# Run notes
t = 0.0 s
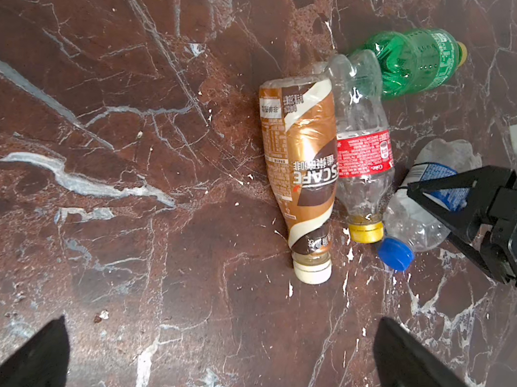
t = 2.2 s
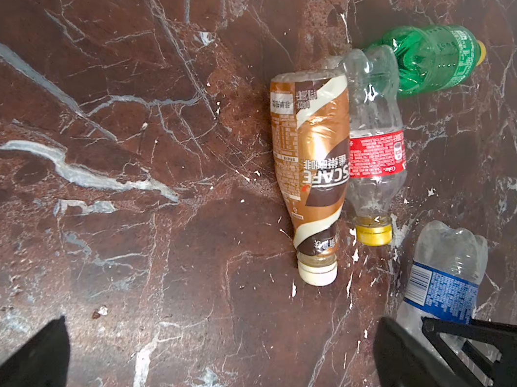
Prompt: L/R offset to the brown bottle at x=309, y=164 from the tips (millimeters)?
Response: Right by 66 millimeters

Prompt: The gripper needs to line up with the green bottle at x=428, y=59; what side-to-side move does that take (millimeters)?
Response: Right by 186 millimeters

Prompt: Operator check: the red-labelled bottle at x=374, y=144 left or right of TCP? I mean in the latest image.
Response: Right

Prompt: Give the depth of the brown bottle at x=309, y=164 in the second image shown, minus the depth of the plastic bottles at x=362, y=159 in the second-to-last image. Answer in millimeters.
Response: -37 millimeters

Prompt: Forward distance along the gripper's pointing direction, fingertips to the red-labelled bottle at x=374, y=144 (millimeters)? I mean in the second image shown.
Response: About 175 millimeters

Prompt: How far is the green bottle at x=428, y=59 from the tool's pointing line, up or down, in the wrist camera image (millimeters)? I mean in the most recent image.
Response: Up by 27 millimeters

